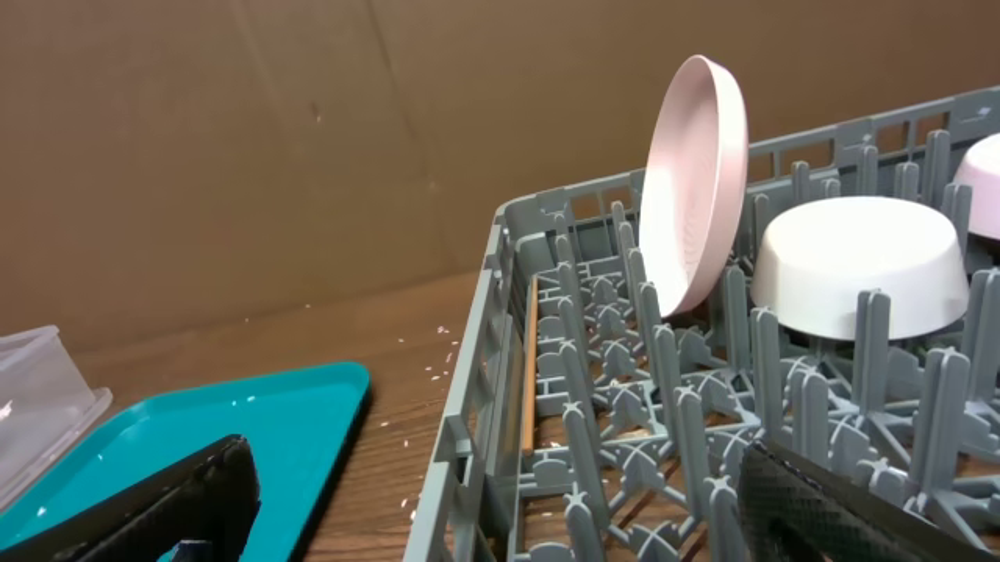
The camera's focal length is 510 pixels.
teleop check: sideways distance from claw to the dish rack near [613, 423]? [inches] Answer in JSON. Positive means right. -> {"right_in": 3.0}
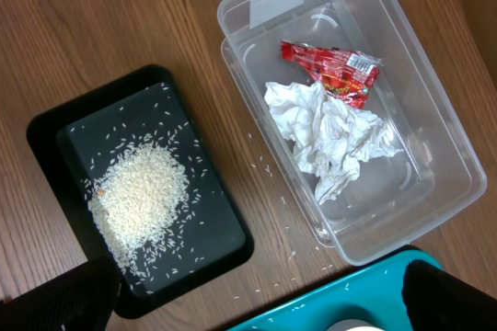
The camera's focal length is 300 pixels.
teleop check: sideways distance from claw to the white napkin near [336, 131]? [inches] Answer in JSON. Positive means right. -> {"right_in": 3.7}
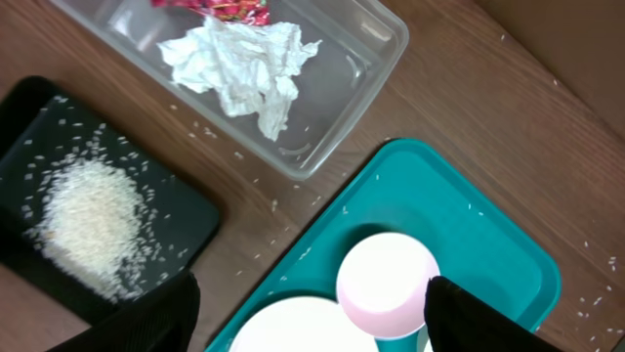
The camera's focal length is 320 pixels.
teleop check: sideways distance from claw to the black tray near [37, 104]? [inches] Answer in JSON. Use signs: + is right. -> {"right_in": -12.8}
